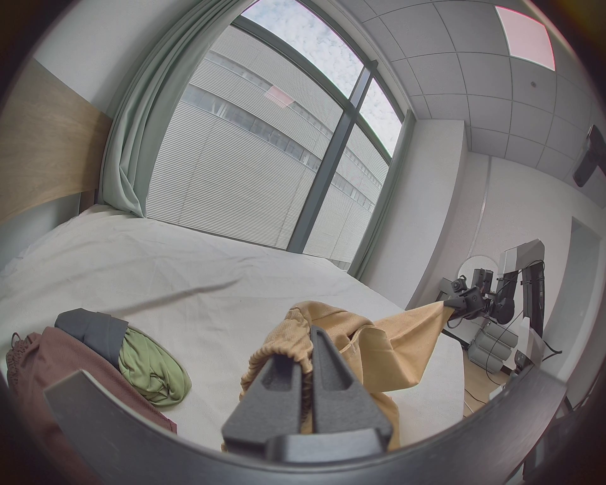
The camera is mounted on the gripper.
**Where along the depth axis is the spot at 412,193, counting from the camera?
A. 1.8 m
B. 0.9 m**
A

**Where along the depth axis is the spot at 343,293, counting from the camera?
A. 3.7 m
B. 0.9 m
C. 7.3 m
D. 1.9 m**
B

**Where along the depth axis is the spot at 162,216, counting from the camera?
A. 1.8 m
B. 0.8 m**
B

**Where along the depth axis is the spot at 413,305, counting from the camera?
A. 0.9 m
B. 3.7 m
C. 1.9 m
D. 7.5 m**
C

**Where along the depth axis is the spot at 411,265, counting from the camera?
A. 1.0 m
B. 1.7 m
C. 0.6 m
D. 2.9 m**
B

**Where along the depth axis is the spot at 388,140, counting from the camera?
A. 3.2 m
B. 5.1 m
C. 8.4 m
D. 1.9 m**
D

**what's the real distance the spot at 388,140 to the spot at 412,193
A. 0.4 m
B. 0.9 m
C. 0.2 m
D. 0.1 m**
B

